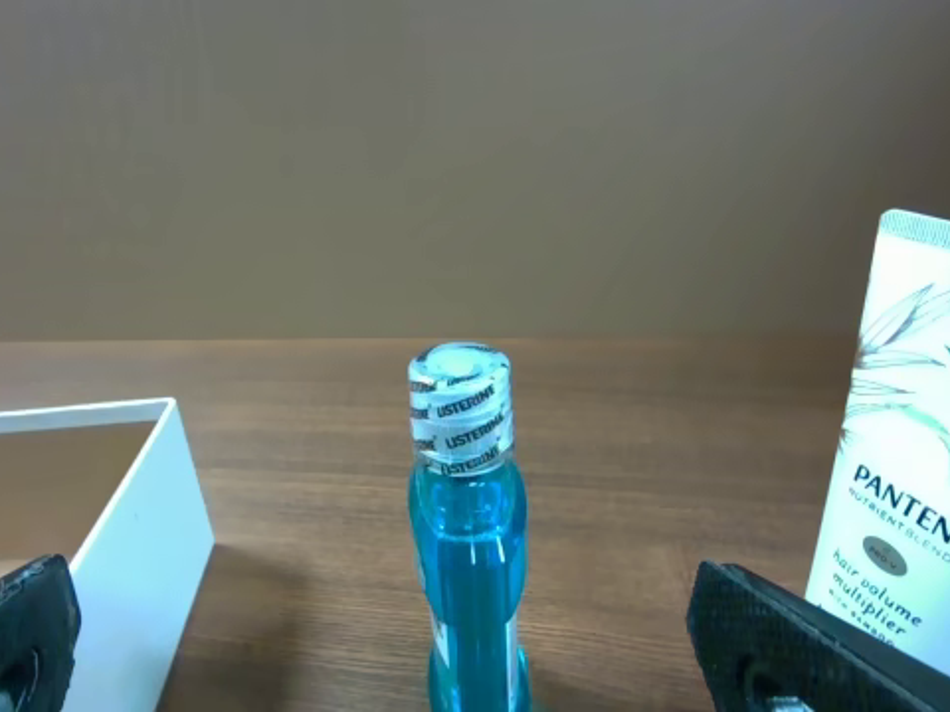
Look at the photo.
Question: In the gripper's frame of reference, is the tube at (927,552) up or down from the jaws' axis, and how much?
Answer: down 4.3 cm

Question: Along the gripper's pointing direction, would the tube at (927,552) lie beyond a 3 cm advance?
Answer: yes

